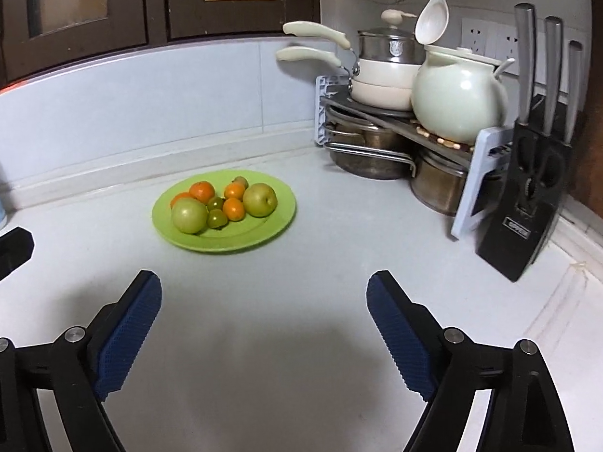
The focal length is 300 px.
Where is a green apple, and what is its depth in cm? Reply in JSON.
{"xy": [261, 200], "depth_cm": 41.3}
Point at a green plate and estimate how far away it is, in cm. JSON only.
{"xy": [239, 235], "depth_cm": 39.5}
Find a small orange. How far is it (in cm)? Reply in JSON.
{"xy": [234, 211], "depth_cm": 41.6}
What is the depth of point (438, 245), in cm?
36.2
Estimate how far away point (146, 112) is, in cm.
52.3
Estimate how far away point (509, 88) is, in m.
0.341
